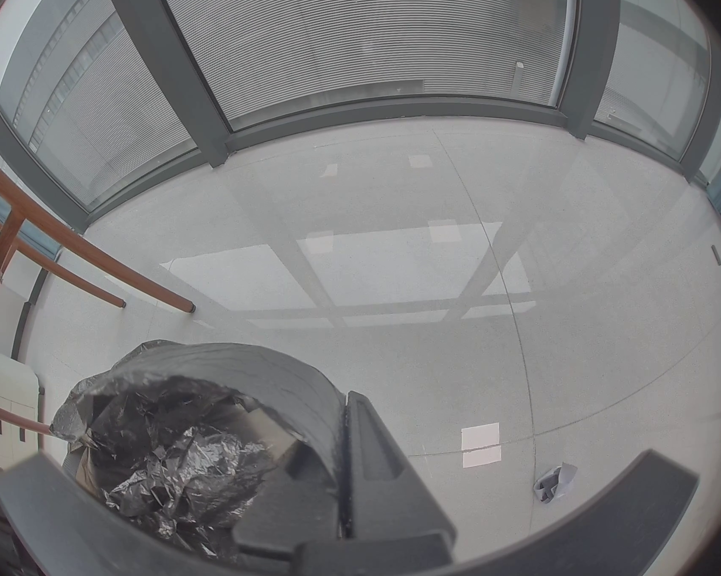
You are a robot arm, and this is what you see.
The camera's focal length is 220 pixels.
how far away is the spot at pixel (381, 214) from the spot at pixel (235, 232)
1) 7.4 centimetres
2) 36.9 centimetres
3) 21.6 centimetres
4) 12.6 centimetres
2
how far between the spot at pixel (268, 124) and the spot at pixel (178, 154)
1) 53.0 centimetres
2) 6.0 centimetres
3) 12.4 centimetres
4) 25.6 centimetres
1
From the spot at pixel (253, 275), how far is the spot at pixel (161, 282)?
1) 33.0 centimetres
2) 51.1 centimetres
1
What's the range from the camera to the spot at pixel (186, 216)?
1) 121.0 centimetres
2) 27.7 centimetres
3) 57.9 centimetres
3
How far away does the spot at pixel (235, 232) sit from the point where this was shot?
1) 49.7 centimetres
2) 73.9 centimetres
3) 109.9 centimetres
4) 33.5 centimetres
1
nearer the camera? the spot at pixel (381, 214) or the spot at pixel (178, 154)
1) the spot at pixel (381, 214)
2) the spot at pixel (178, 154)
1
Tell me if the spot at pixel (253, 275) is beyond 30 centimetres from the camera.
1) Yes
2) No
1
